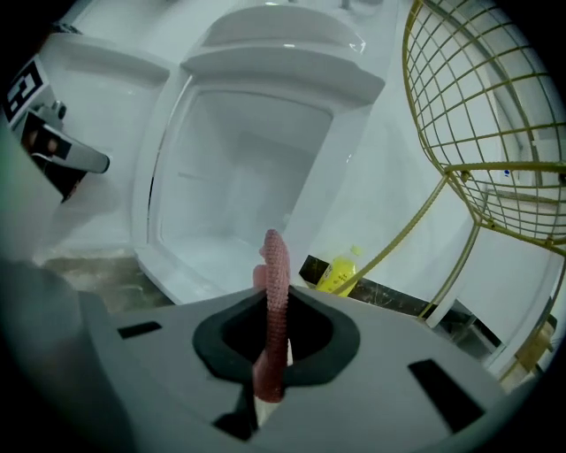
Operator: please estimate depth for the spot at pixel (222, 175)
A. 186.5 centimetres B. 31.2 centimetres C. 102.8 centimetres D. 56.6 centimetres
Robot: B. 31.2 centimetres
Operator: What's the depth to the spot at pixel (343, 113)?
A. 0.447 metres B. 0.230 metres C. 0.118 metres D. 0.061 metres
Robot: C. 0.118 metres
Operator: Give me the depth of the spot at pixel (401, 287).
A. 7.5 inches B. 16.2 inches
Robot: B. 16.2 inches
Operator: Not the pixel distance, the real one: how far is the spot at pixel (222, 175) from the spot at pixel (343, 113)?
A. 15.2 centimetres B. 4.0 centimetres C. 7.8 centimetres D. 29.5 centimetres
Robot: D. 29.5 centimetres
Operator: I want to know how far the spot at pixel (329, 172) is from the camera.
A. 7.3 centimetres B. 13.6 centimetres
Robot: B. 13.6 centimetres
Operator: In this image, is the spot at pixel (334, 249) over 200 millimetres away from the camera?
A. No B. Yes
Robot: B. Yes
